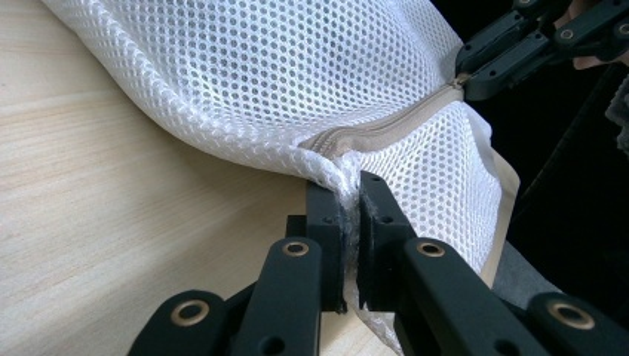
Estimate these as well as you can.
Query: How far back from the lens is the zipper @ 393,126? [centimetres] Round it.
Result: 16
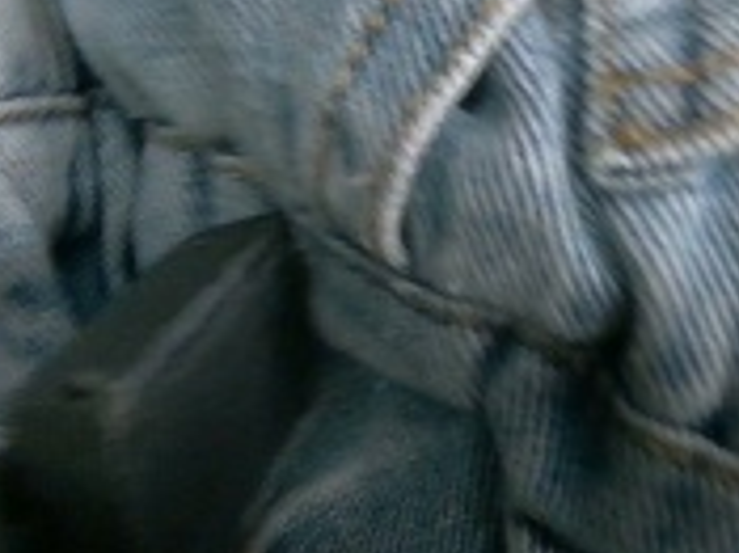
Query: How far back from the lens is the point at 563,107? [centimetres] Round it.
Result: 7
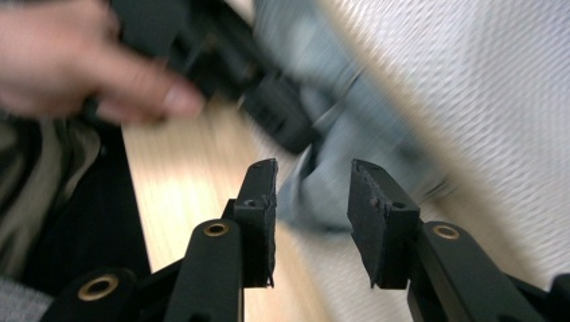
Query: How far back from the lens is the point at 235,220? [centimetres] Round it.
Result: 7
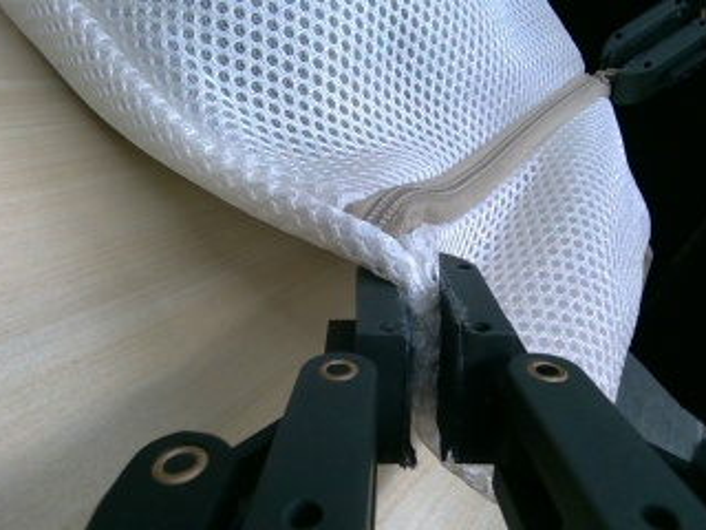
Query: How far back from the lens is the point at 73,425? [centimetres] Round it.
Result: 11
